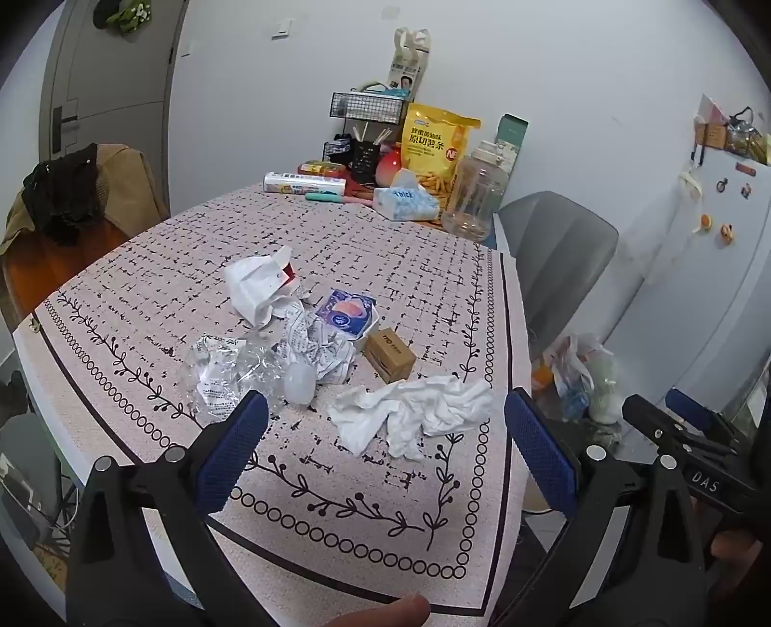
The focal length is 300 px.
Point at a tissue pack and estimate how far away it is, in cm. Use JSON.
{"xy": [394, 203], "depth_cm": 60.4}
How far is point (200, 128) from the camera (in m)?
1.145
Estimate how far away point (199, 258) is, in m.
0.375
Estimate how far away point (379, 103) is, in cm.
80.3
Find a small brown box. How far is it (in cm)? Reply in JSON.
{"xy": [389, 356], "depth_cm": 26.8}
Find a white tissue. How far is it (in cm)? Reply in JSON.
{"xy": [440, 405], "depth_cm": 23.3}
